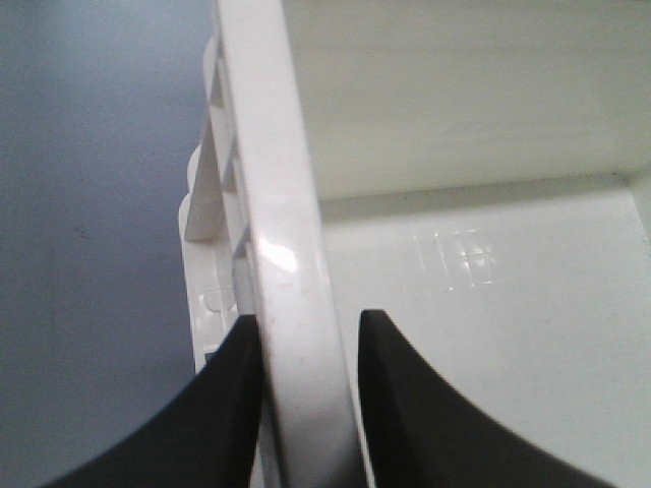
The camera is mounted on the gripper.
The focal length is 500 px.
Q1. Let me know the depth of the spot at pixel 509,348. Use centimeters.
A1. 34.7 centimeters

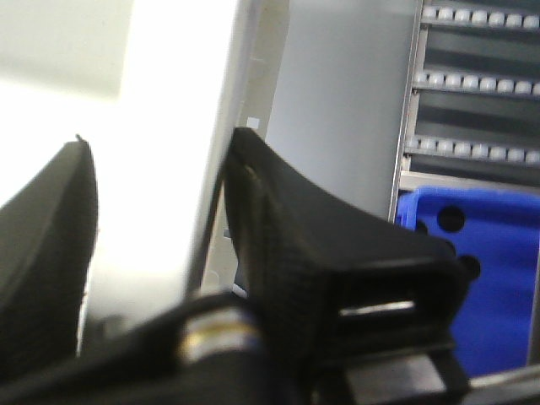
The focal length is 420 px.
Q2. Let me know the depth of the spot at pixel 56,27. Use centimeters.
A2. 26.0 centimeters

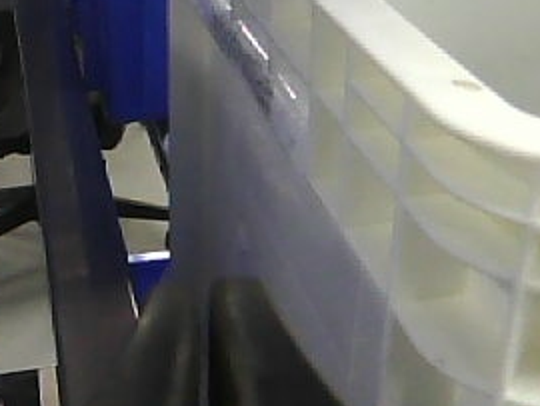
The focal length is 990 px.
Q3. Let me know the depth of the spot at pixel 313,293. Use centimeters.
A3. 26.0 centimeters

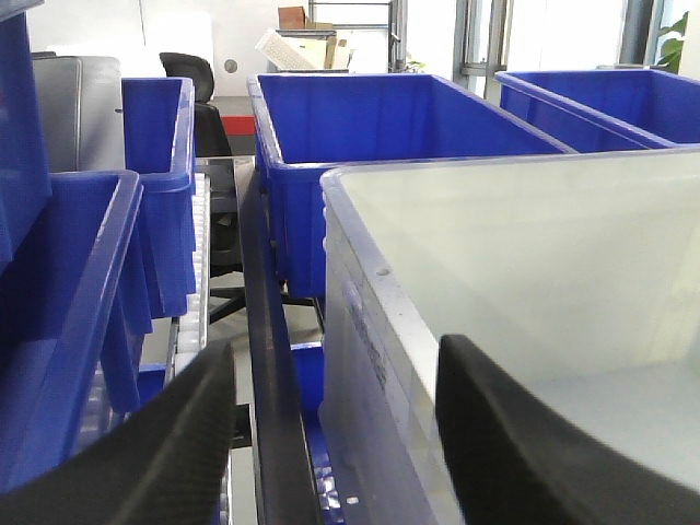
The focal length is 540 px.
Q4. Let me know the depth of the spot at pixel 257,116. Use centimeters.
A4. 72.0 centimeters

